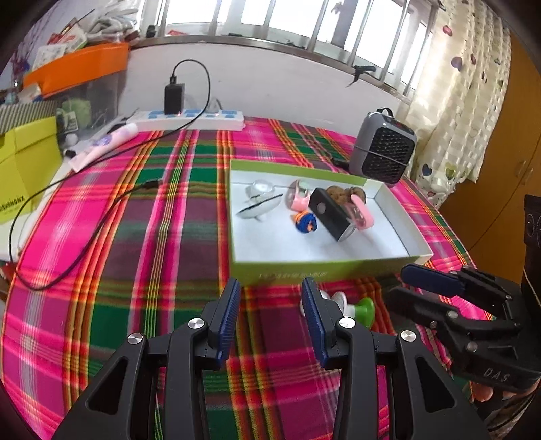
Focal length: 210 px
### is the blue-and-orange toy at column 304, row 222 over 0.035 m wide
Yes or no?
no

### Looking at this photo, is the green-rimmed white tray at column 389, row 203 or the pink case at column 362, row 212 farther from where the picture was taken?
green-rimmed white tray

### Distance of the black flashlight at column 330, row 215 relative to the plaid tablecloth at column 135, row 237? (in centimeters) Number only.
20.9

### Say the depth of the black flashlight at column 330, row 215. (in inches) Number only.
9.0

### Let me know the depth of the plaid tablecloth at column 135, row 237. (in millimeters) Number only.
175

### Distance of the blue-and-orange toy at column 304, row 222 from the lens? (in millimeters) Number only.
217

